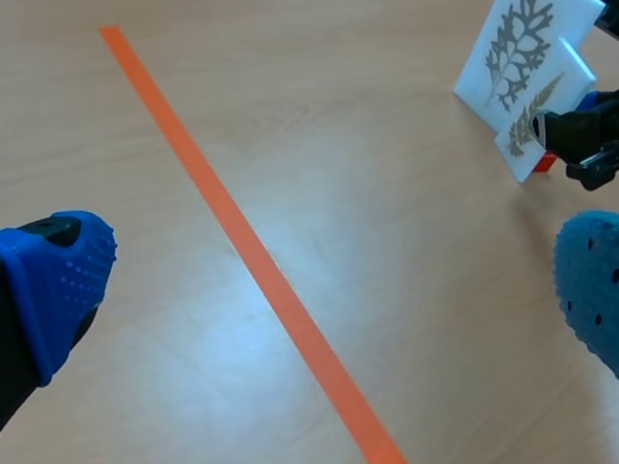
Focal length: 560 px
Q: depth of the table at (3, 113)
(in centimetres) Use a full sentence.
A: The table at (3, 113) is at a depth of 44.3 centimetres.
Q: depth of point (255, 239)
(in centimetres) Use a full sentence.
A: Point (255, 239) is at a depth of 40.3 centimetres.
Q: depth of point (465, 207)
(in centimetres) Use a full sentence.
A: Point (465, 207) is at a depth of 45.9 centimetres.
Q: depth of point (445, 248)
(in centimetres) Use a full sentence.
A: Point (445, 248) is at a depth of 42.7 centimetres.
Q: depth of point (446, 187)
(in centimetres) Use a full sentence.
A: Point (446, 187) is at a depth of 47.0 centimetres.
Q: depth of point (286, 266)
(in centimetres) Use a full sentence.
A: Point (286, 266) is at a depth of 39.3 centimetres.
